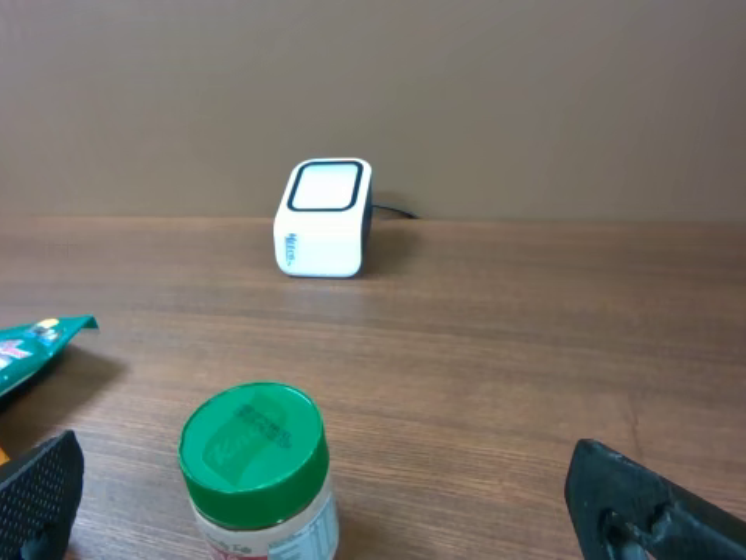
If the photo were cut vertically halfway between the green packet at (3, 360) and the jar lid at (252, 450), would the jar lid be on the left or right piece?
right
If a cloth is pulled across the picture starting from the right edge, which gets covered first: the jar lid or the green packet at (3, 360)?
the jar lid
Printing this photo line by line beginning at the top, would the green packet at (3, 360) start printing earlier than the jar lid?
yes
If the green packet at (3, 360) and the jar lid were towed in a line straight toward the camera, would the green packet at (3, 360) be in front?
no
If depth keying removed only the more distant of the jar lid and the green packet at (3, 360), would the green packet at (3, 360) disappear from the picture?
yes
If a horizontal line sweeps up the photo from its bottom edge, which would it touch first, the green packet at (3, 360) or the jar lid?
the jar lid
